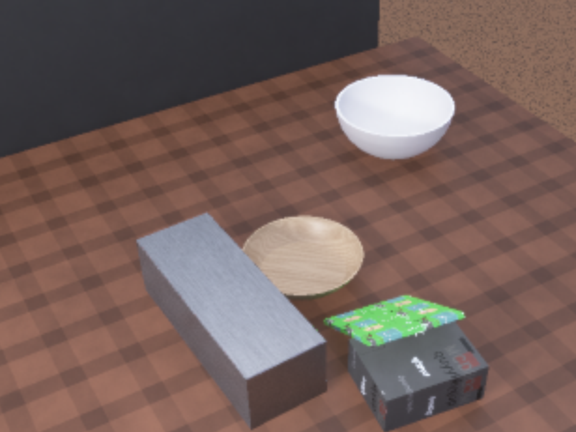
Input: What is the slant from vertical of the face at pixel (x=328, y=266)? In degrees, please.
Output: 90°
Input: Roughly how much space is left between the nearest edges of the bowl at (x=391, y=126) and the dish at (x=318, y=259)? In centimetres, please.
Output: 12.3 cm
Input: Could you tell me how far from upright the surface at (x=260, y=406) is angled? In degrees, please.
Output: 0°
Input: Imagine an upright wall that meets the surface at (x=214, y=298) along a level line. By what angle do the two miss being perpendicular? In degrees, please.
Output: 0°
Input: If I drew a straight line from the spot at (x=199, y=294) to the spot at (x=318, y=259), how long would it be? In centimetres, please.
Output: 16.3 cm
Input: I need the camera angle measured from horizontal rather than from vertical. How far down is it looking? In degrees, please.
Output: 38°
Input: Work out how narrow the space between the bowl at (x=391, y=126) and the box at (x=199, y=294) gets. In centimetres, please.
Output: 21.5 cm
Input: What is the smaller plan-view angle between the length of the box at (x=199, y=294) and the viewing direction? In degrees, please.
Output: 30°
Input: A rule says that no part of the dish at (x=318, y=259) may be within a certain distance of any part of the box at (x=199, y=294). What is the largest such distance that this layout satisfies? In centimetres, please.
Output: 0.7 cm
